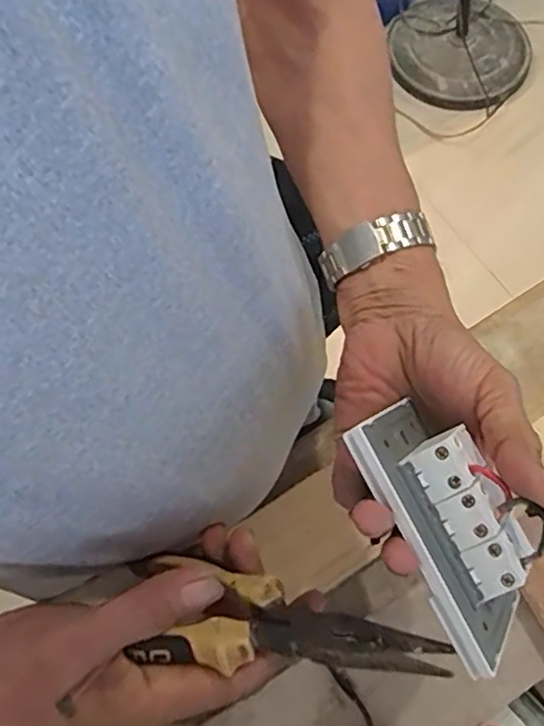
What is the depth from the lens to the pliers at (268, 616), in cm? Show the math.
Edges: (147, 639), (452, 676)
Actual span parallel to the image plane ≈ 14.5 cm
Span in the image = √((452 − 147)² + (676 − 639)²) = 307 px
Focal length ≈ 640 px
Depth = focal length × actual span ÷ span in the image = 640 × 14.5 ÷ 307 = 30.2 cm
